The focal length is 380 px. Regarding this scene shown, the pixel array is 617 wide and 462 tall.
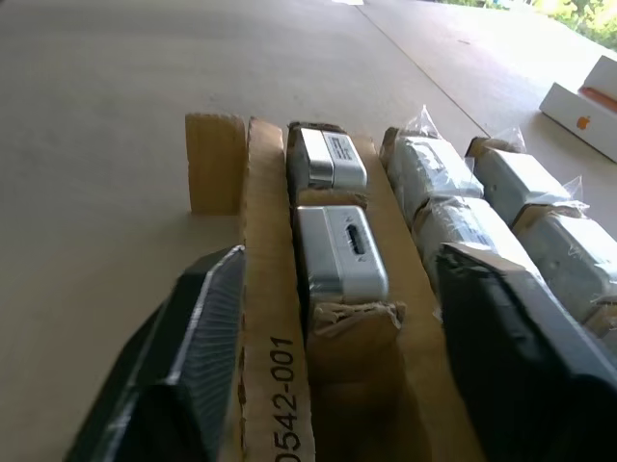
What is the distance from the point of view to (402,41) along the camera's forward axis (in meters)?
0.454

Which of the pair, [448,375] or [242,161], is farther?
[242,161]

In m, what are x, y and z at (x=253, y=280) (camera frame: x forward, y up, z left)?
(0.119, -0.016, 0.016)

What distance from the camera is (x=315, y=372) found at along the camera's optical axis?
11.3cm

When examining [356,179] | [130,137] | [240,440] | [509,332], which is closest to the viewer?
[509,332]

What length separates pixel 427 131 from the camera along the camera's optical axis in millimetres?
191

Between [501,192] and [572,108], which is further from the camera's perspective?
[572,108]

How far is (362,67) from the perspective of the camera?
367 mm

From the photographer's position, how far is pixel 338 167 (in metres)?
0.154

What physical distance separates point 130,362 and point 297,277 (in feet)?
0.225

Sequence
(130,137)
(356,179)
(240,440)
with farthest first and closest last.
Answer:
(130,137)
(356,179)
(240,440)

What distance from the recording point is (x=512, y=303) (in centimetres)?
6.9

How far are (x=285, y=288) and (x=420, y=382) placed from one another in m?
0.047

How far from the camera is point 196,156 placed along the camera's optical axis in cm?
17.2

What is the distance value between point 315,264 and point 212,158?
3.42 inches

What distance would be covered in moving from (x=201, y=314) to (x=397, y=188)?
0.411 ft

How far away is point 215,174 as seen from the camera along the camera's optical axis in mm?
179

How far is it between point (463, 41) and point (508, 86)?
14.1 centimetres

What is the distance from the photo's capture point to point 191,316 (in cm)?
6.8

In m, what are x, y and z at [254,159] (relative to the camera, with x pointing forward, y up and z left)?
(0.171, 0.031, 0.023)

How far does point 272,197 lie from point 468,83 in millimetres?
312

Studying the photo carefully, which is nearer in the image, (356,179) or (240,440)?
(240,440)

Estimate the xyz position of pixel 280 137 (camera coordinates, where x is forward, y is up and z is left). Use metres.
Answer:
(0.190, 0.046, 0.012)
